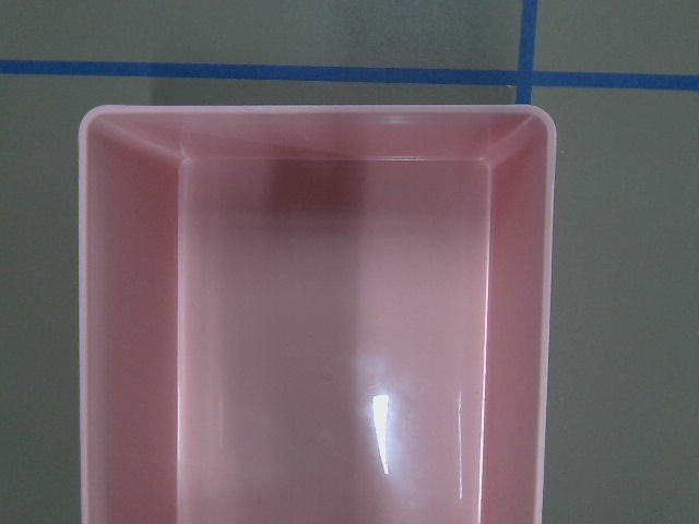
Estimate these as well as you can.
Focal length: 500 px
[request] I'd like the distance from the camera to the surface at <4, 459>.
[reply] 38.8cm
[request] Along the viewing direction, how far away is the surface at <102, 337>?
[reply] 28.6cm
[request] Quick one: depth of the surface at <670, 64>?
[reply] 34.0cm
